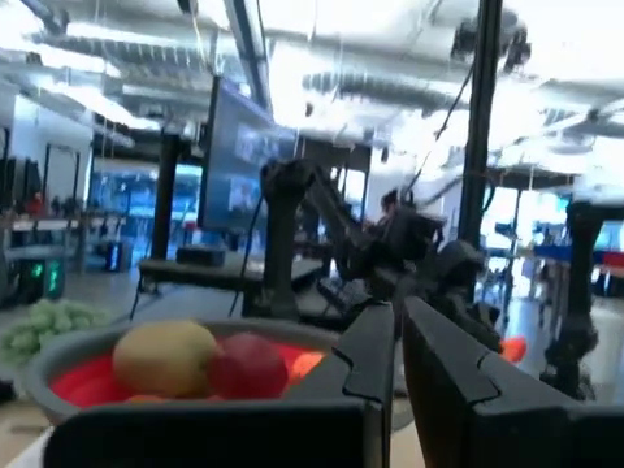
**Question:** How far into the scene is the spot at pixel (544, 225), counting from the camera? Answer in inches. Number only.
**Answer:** 206.0

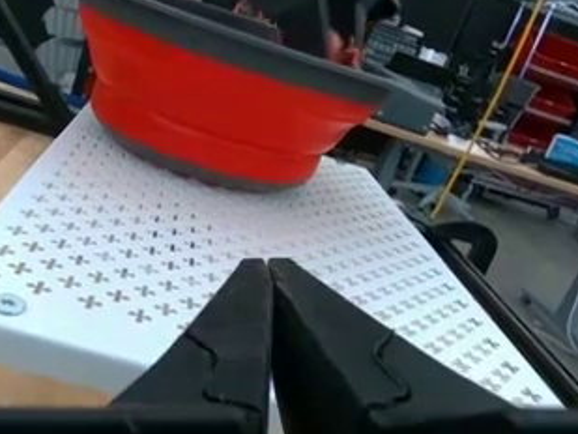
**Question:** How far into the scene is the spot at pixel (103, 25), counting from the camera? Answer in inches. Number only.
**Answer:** 10.8

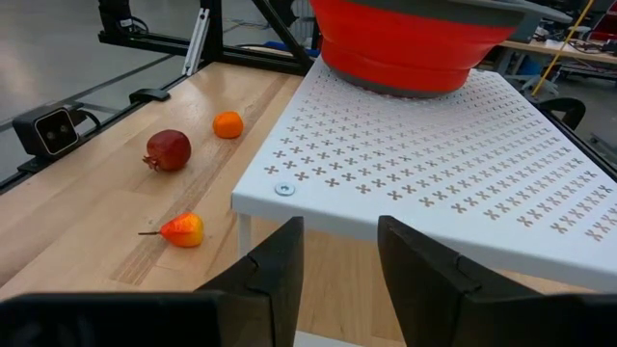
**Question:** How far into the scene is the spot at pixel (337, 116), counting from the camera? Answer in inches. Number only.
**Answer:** 8.7

